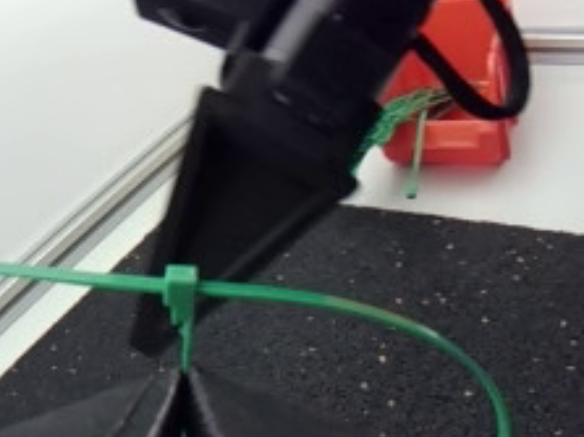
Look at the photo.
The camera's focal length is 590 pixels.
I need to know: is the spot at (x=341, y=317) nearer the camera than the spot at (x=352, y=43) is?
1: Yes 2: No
2
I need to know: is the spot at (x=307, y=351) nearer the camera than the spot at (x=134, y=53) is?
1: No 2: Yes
2
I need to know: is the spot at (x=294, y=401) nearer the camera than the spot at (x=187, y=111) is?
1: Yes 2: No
1
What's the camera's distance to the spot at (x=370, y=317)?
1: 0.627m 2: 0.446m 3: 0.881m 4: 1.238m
2
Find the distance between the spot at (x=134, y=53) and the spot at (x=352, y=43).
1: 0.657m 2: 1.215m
1
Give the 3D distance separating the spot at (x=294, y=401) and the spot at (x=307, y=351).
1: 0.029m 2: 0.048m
2
